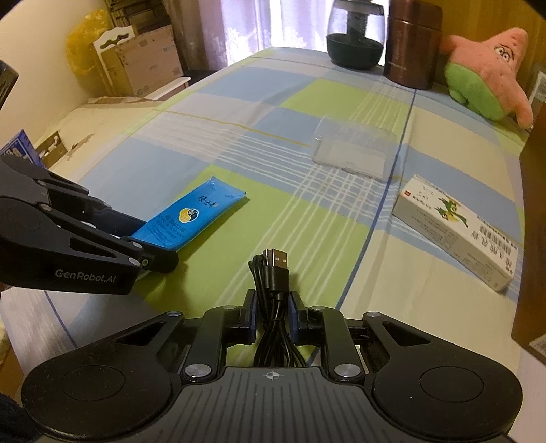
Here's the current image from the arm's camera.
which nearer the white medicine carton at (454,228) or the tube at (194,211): the white medicine carton
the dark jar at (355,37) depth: 15.2 inches
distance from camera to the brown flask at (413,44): 12.6 inches
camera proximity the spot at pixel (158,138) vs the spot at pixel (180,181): the spot at pixel (180,181)
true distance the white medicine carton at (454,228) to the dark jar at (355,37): 18.1 inches
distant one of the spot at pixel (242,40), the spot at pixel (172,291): the spot at pixel (242,40)
